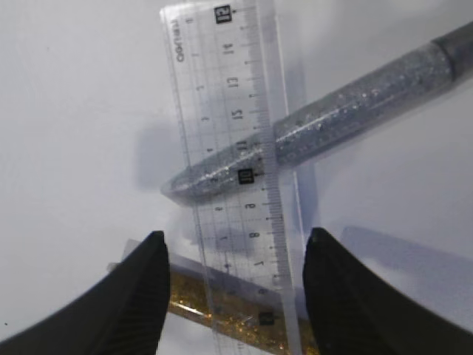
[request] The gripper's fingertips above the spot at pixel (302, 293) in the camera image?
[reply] yes
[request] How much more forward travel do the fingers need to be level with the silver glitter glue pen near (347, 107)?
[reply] 0.2 inches
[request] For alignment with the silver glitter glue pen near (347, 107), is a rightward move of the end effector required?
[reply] yes
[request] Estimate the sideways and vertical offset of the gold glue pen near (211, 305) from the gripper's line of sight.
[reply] 0.3 inches left, then 1.0 inches down
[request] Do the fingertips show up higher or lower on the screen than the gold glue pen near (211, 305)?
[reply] higher
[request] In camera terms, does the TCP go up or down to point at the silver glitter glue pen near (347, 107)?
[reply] up
